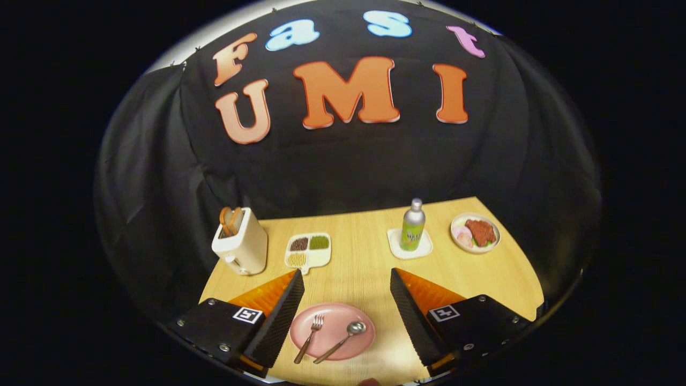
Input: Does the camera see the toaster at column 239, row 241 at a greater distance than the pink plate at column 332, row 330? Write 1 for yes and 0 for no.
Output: 1
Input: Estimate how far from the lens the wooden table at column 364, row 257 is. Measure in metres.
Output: 0.514 metres
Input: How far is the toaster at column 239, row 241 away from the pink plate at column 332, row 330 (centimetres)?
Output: 35.5 centimetres
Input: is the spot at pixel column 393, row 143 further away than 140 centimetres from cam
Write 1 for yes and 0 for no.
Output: 0
